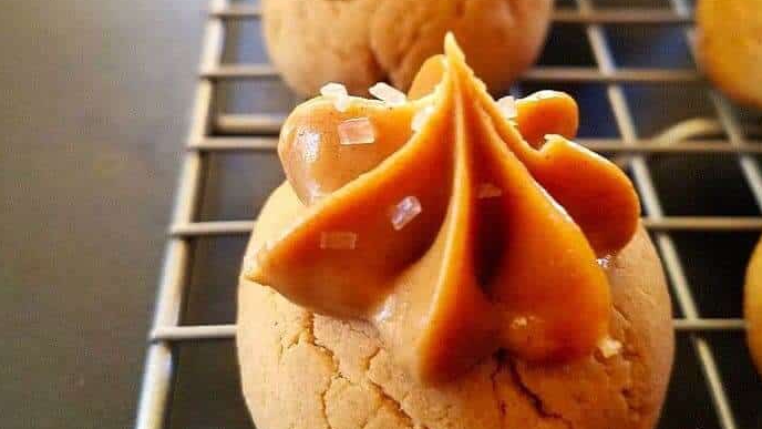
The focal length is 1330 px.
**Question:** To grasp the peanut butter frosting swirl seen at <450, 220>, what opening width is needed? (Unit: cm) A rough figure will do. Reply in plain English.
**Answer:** Probably around 3 centimetres.

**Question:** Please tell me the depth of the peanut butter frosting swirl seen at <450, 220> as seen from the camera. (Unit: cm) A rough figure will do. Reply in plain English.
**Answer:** Around 12 centimetres.

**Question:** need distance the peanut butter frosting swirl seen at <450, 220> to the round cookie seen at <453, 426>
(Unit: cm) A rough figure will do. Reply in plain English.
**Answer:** 2 centimetres or so.

